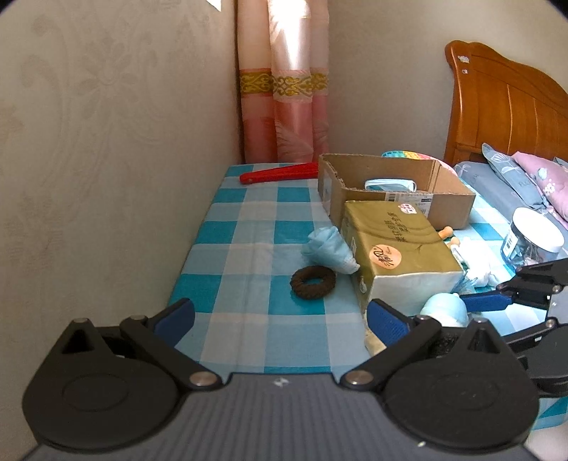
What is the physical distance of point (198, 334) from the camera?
0.231 metres

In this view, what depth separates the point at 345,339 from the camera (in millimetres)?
224

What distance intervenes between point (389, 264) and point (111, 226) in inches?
8.93

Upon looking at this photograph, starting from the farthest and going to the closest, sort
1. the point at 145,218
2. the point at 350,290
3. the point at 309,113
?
the point at 309,113 > the point at 350,290 > the point at 145,218

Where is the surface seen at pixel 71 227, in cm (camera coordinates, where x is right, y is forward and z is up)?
(-12.7, 12.4, 0.7)

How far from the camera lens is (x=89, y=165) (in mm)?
138

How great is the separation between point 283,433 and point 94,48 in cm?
22.3

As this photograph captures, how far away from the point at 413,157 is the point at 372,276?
539 mm

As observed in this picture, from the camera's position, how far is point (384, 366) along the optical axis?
0.209ft

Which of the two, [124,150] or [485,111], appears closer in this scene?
[124,150]

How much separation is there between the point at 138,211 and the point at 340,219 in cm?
23.9

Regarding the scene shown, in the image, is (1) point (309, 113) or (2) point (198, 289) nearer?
(2) point (198, 289)

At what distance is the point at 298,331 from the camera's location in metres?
0.234

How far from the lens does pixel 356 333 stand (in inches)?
9.00

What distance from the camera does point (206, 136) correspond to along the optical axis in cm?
39.7

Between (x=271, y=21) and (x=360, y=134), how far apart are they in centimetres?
79.8

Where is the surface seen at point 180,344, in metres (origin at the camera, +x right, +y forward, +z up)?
(-0.094, 0.221, -0.098)

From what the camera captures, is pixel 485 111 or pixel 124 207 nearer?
pixel 124 207

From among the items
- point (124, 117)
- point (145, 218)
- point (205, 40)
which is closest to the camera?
point (124, 117)

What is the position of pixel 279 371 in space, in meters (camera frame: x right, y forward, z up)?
(-0.001, 0.200, -0.110)

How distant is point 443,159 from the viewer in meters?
1.111

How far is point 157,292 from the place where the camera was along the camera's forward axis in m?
0.241

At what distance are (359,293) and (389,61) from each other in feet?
3.833
